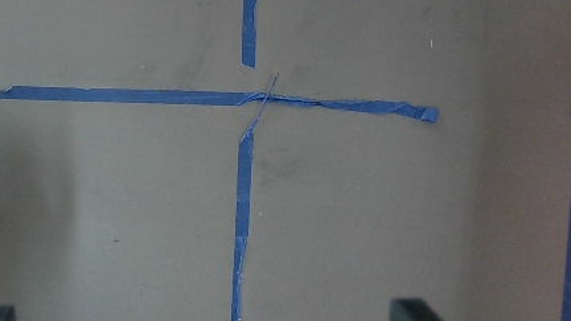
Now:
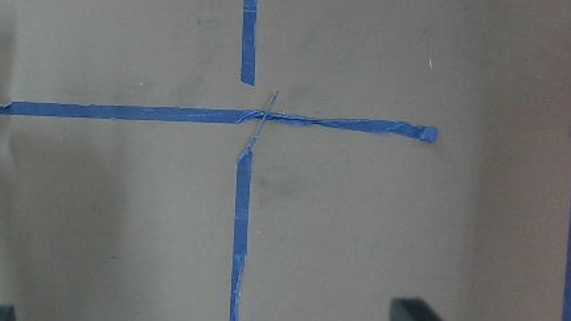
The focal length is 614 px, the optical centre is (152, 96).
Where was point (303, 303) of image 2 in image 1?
[305, 283]
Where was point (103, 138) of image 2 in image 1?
[104, 121]
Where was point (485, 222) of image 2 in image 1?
[487, 202]
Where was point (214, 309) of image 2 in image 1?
[217, 291]
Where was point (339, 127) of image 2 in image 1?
[340, 108]
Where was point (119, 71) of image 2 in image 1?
[120, 55]
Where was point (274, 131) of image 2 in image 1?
[275, 113]
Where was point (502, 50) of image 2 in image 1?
[504, 30]
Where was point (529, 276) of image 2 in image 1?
[530, 255]
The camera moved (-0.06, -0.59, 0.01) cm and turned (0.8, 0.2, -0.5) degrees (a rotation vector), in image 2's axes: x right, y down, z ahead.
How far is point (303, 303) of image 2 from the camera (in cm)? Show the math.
Match in image 1: (305, 283)
Lens distortion: small
Corrected for the turn = (305, 283) rotated by (-0.8, -0.2, 0.5) degrees = (302, 294)
Parallax in y = 294 − 303 = -9 px, too small to triangulate
Depth ≈ 44.5 cm
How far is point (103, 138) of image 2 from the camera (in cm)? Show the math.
Match in image 1: (104, 121)
Lens distortion: small
Corrected for the turn = (104, 121) rotated by (-0.8, -0.2, 0.5) degrees = (102, 129)
Parallax in y = 129 − 138 = -9 px, too small to triangulate
Depth ≈ 44.9 cm
